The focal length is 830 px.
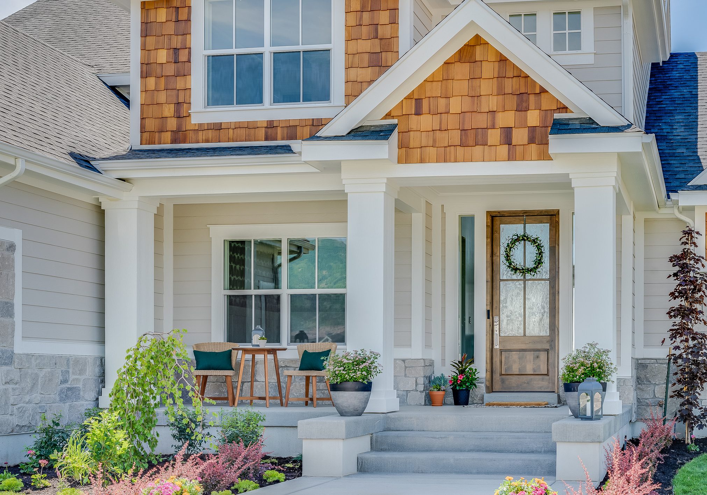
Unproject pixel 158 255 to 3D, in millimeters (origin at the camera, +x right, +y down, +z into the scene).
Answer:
(-2389, 96, 10188)

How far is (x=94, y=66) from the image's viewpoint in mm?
12430

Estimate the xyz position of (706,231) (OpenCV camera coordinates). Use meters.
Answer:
(4.17, -0.19, 9.80)

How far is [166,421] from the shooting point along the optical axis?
8516 millimetres

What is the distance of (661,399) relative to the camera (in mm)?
10031

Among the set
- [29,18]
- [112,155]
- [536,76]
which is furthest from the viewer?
[29,18]

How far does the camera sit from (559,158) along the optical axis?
769 centimetres

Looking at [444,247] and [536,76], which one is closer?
[536,76]

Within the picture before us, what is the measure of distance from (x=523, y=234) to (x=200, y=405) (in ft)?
16.9

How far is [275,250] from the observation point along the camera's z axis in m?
10.3

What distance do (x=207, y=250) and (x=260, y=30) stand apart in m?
2.75

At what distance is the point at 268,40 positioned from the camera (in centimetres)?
962

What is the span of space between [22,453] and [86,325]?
1.64 metres

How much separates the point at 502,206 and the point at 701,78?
404cm

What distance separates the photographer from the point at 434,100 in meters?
8.04

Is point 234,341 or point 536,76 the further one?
point 234,341

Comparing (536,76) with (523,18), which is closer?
(536,76)

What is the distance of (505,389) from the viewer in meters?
10.1

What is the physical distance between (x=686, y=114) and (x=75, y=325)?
8.30 m

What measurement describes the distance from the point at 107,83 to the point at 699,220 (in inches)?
322

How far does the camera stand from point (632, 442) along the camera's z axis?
357 inches

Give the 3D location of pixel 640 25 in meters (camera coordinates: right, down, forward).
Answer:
(3.68, -2.84, 10.65)

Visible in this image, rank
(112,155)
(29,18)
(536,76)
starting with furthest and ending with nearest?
(29,18) → (112,155) → (536,76)
